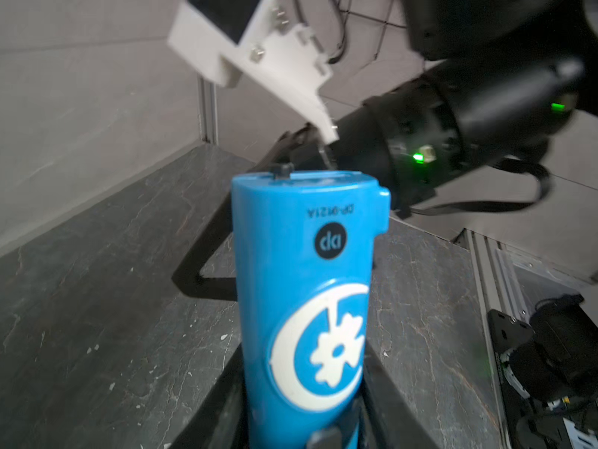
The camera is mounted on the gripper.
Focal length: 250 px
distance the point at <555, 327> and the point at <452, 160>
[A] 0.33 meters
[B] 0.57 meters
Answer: [A]
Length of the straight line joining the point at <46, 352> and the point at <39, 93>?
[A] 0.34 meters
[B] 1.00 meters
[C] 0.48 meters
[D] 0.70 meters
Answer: [A]
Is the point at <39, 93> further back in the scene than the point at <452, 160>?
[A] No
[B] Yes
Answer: [B]
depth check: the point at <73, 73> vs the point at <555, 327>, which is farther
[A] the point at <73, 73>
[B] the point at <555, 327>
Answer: [A]
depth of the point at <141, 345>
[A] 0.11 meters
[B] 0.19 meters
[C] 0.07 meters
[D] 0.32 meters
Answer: [D]
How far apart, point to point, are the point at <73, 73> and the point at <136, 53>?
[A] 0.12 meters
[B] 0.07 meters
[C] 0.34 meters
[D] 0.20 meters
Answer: [A]
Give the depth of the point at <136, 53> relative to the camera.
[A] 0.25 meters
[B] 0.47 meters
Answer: [B]
